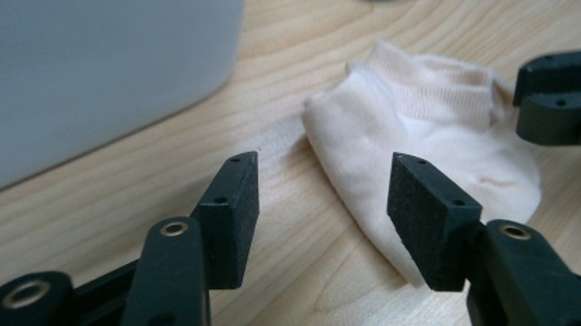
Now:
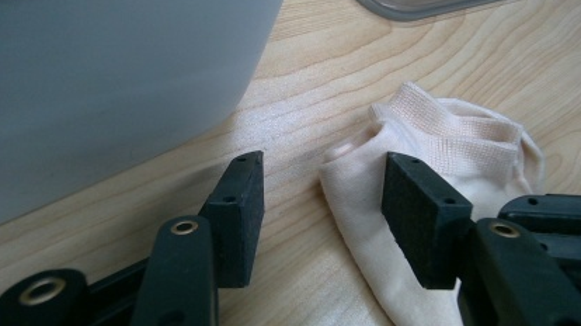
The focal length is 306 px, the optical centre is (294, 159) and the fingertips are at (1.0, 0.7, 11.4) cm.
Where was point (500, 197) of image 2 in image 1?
[481, 141]
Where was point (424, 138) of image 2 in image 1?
[400, 89]
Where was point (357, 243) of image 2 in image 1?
[349, 195]
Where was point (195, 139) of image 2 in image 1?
[195, 108]
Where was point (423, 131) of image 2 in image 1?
[399, 83]
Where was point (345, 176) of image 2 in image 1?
[326, 118]
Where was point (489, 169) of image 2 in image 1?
[465, 113]
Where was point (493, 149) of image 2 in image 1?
[466, 93]
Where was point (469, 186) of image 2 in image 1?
[448, 131]
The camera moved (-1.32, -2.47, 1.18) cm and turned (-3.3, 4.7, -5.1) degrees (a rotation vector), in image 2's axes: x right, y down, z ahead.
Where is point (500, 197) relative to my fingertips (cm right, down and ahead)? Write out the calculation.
Same point in image 1: (481, 141)
Lens distortion: small
Corrected for the turn = (481, 141) rotated by (3.3, -4.7, 5.1) degrees = (450, 139)
Parallax in y = 139 - 197 = -58 px
Pixels from centre = 139 - 159 = -20 px
Depth = (focal length · move down - pixels from centre · move ahead) / parallax = (306 · (-2.47) - (-20) · 1.18) / (-58) = (-755.82 - (-23.6)) / (-58) = -732.22 / (-58) = 12.6 cm
Right of the camera = (x - centre x) · depth / focal length = (500 - 294) · 12.6 / 306 = 8.5 cm
Down from the camera = (y - centre y) · depth / focal length = (197 - 159) · 12.6 / 306 = 1.6 cm
Offset = (right, down, depth) - fingertips = (8.5, 1.6, 12.6) - (1.0, 0.7, 11.4) = (7.5, 0.9, 1.2) cm
Between the fingers? no
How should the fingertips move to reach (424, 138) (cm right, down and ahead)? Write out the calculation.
Same point in image 1: (400, 89)
Lens distortion: small
Corrected for the turn = (400, 89) rotated by (3.3, -4.7, 5.1) degrees = (380, 81)
Parallax in y = 81 - 138 = -57 px
Pixels from centre = 81 - 159 = -78 px
Depth = (focal length · move down - pixels from centre · move ahead) / parallax = (306 · (-2.47) - (-78) · 1.18) / (-57) = (-755.82 - (-92.04)) / (-57) = -663.78 / (-57) = 11.6 cm
Right of the camera = (x - centre x) · depth / focal length = (424 - 294) · 11.6 / 306 = 4.9 cm
Down from the camera = (y - centre y) · depth / focal length = (138 - 159) · 11.6 / 306 = -0.8 cm
Offset = (right, down, depth) - fingertips = (4.9, -0.8, 11.6) - (1.0, 0.7, 11.4) = (3.9, -1.5, 0.2) cm
Between the fingers? maybe
